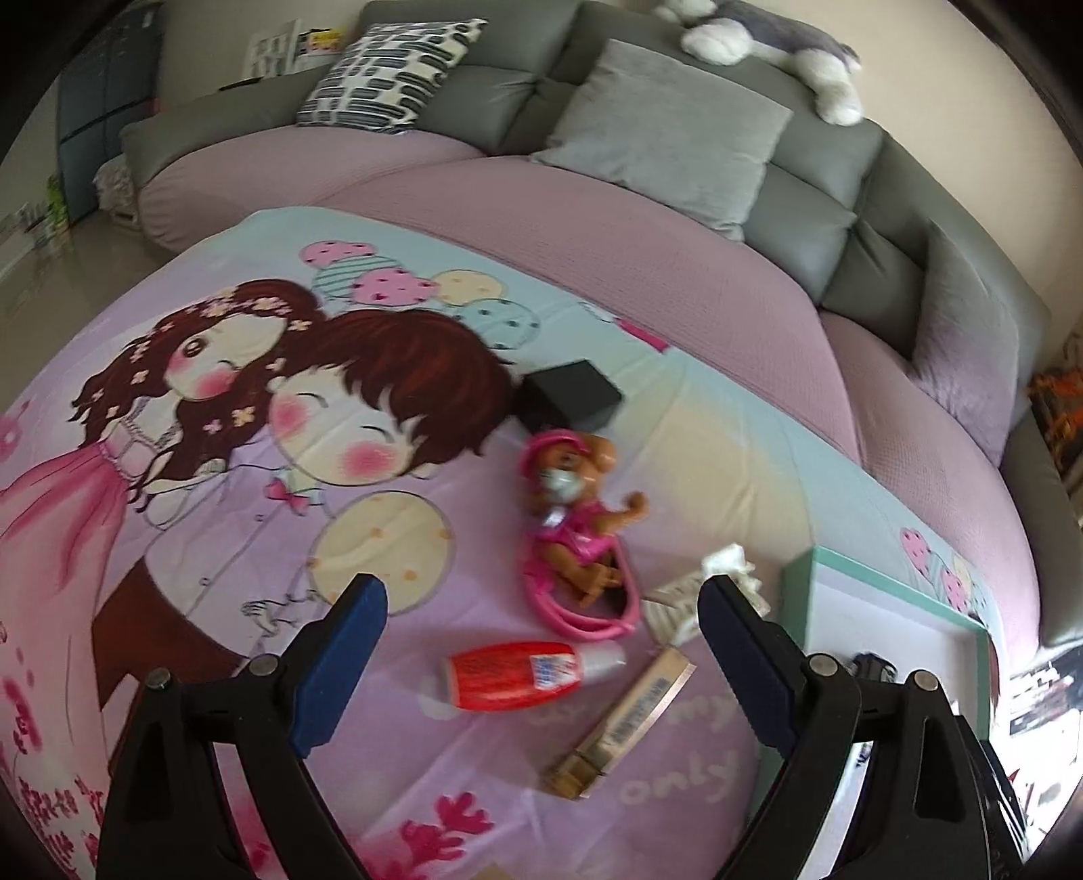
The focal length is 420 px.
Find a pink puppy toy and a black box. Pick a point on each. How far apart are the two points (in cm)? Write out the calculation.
Pink puppy toy: at (576, 514), depth ≈ 17.4 cm
Black box: at (572, 400), depth ≈ 21.7 cm
Offset across the image ≈ 5.5 cm
Depth offset = 21.7 - 17.4 = 4.3 cm
Distance = √(offset across the image² + depth offset²) = √(5.5² + 4.3²) = 7.0 cm
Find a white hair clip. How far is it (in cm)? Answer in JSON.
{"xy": [675, 607], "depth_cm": 18.7}
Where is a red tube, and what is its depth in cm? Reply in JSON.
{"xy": [514, 673], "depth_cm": 14.4}
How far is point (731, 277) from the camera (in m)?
0.477
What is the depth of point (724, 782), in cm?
14.2
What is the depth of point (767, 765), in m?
0.140
